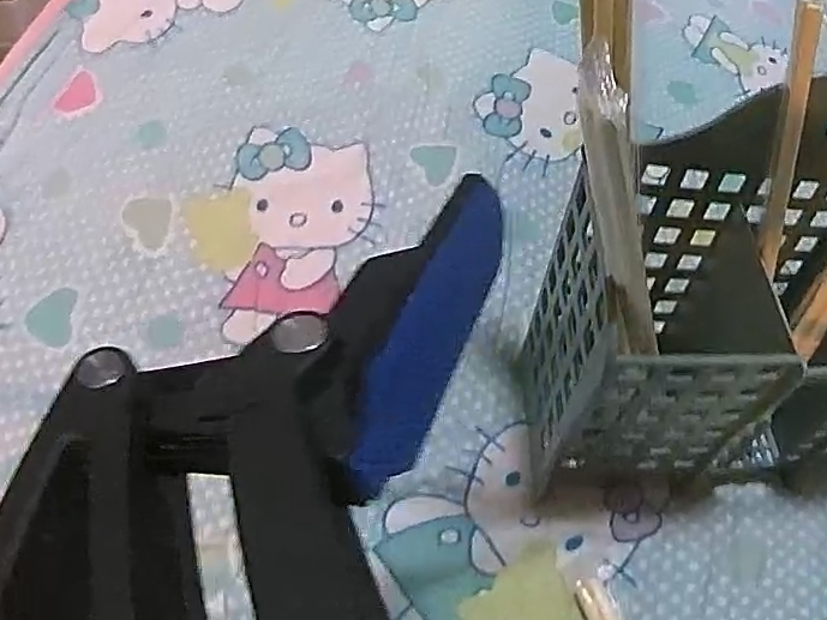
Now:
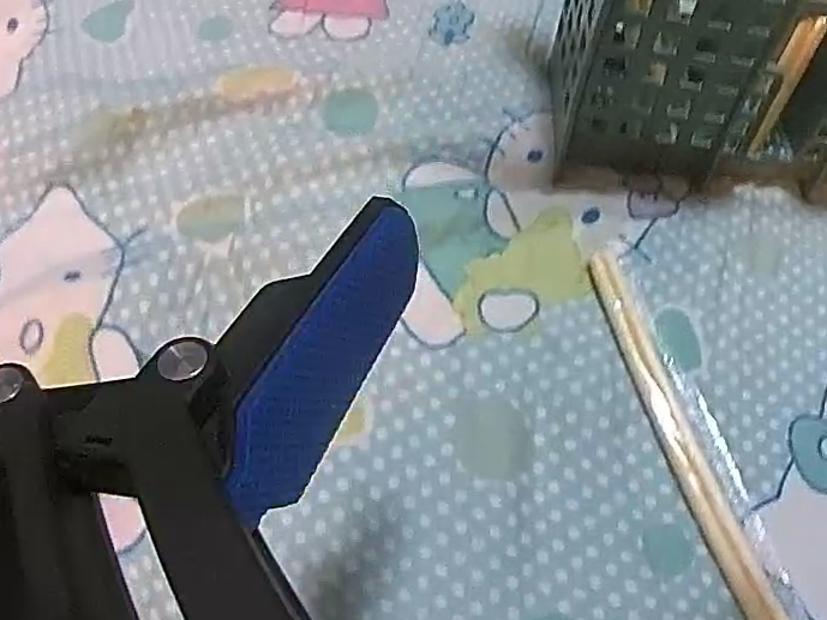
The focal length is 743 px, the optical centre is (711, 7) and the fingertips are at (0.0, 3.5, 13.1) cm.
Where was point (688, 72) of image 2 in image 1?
[672, 427]
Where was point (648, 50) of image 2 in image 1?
[630, 420]
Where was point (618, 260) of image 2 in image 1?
[604, 588]
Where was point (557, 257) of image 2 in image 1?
[545, 590]
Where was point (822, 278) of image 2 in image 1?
[805, 578]
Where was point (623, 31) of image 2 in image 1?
[603, 412]
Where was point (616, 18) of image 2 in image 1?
[596, 405]
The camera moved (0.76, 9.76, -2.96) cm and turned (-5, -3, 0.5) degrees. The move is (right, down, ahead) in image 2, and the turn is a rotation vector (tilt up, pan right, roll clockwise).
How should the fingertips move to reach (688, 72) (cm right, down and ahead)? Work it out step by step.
In image 1: (672, 427)
Lens distortion: too large to triangulate
Estimated depth ≈ 25.9 cm
Right of the camera = (x − centre x) × depth ÷ focal length = (688 − 711) × 25.9 ÷ 743 = -0.8 cm
Down from the camera = (y − centre y) × depth ÷ focal length = (72 − 7) × 25.9 ÷ 743 = 2.3 cm
From the fingertips = (right, down, depth) − fingertips = (-0.8, 2.3, 25.9) − (0.0, 3.5, 13.1) = (-0.8, -1.2, 12.8) cm
Would the fingertips close on that exact spot? no
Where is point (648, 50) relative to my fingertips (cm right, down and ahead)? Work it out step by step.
In image 1: (630, 420)
Lens distortion: too large to triangulate
Estimated depth ≈ 24.7 cm
Right of the camera = (x − centre x) × depth ÷ focal length = (648 − 711) × 24.7 ÷ 743 = -2.1 cm
Down from the camera = (y − centre y) × depth ÷ focal length = (50 − 7) × 24.7 ÷ 743 = 1.4 cm
From the fingertips = (right, down, depth) − fingertips = (-2.1, 1.4, 24.7) − (0.0, 3.5, 13.1) = (-2.1, -2.1, 11.6) cm
Would the fingertips close on that exact spot? no
